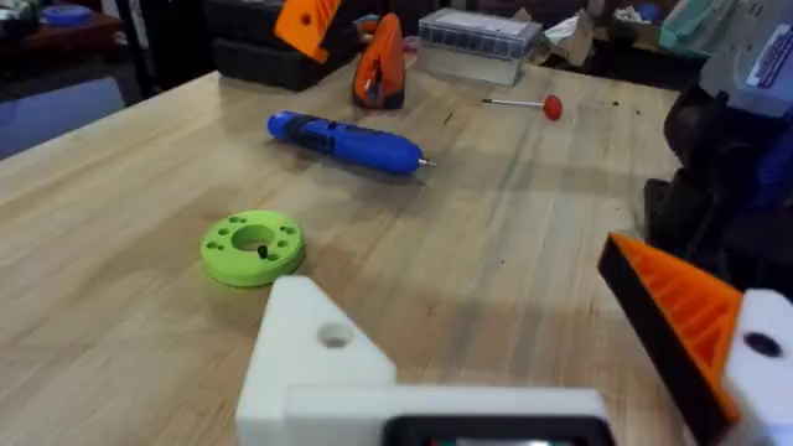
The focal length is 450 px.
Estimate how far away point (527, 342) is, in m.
0.36
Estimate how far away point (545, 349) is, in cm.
35.1
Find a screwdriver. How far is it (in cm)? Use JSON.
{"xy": [376, 149], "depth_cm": 52.2}
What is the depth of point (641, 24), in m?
1.60
